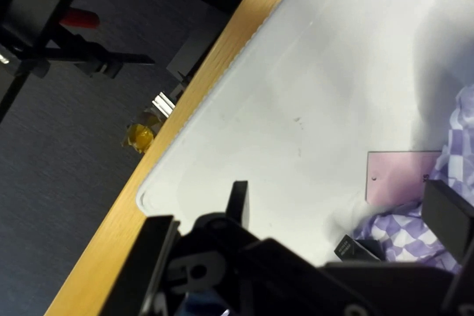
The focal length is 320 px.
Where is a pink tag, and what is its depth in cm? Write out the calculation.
Position in the image: (398, 169)
Edges: (403, 151), (403, 203)
Apparent span = 203 - 151 = 52 px
Real span ~ 4.0 cm
Depth = focal length * real span / apparent span = 320 * 4.0 / 52 = 24.6 cm
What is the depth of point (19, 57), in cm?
25.5
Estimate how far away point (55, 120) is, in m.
1.25
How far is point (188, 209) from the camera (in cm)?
26.0
